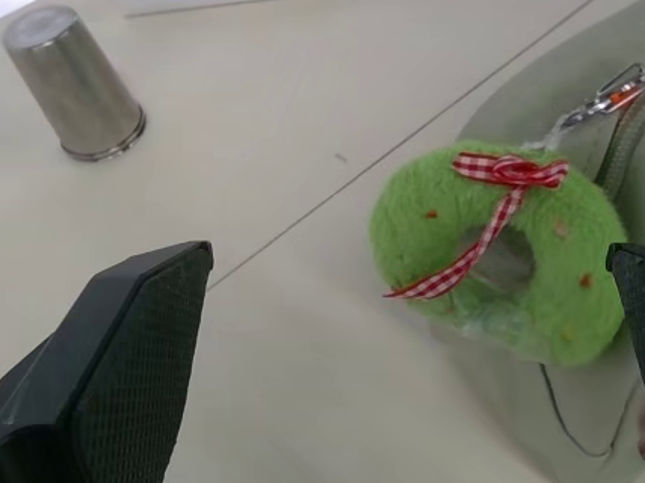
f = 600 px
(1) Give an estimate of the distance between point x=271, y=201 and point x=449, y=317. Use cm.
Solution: Roughly 19.5 centimeters.
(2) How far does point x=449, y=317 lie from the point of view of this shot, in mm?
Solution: Roughly 173 millimeters.
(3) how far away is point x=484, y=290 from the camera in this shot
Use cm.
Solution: Roughly 16.4 centimeters.
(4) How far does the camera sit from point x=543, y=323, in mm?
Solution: Roughly 150 millimeters.
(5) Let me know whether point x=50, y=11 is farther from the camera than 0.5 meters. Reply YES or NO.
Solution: NO.
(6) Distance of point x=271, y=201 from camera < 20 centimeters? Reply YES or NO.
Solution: NO.
